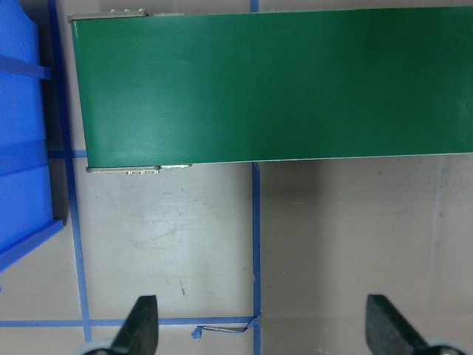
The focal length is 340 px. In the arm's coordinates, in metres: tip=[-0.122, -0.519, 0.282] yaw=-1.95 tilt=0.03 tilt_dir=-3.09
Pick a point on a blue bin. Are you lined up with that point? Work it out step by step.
Blue bin: pixel (28, 225)
Going straight down, the gripper lands at: (247, 192)
Gap right in the image ≈ -0.252 m
Gap up in the image ≈ -0.022 m
Image right, in the arm's axes = (cos(yaw), sin(yaw)) = (cos(-1.95), sin(-1.95)) = (-0.370, -0.929)
Image up, in the arm's axes = (-sin(yaw), cos(yaw)) = (0.929, -0.370)
Move = gap right × image right + gap up × image up = -0.252 × (-0.370, -0.929) + (-0.022) × (0.929, -0.370) = (0.073, 0.242) m
New position = tip + move = (-0.122, -0.519) + (0.073, 0.242) = (-0.049, -0.277) m
Distance to move = √(0.073² + 0.242²) = 0.253 m
Lined up (within 0.02 m)? 0.253 ≥ 0.02, so no
